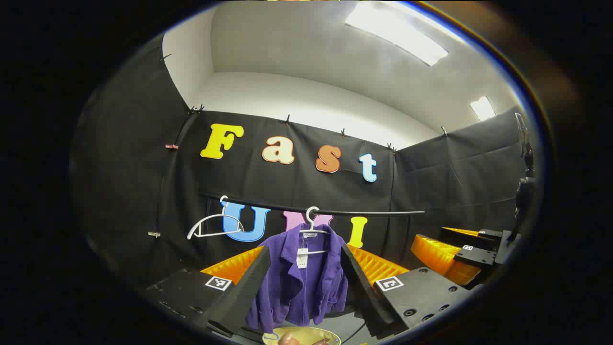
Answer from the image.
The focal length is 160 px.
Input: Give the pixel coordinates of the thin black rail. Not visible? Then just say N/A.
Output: (368, 213)
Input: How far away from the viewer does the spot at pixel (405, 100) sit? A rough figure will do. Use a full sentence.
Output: From where the picture was taken, the spot at pixel (405, 100) is about 1857 millimetres away.
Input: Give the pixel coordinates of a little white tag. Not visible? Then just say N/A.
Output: (302, 258)
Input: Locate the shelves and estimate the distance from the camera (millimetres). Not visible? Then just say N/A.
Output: N/A
